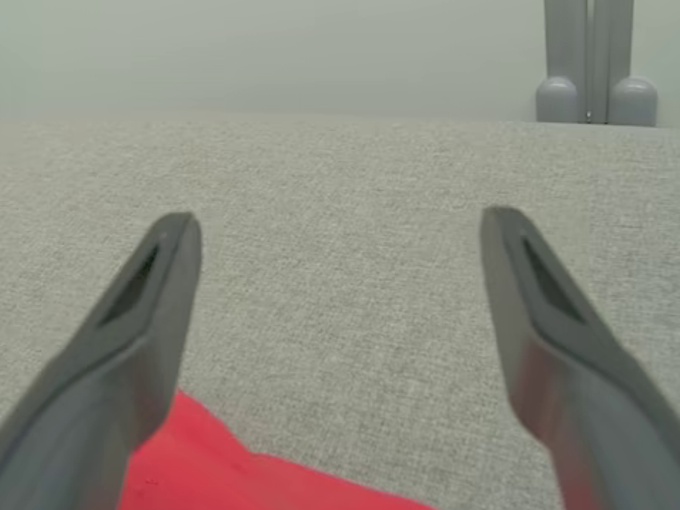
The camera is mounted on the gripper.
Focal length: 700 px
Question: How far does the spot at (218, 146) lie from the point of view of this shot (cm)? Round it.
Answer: About 44 centimetres.

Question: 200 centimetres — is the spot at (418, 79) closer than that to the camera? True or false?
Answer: True.

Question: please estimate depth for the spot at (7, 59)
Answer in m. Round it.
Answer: About 0.97 metres.

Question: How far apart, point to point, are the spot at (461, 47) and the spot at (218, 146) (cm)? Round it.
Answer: About 34 centimetres.

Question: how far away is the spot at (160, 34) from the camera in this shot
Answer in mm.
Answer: About 825 millimetres.

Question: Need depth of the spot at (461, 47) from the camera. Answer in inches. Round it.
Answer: About 27 inches.

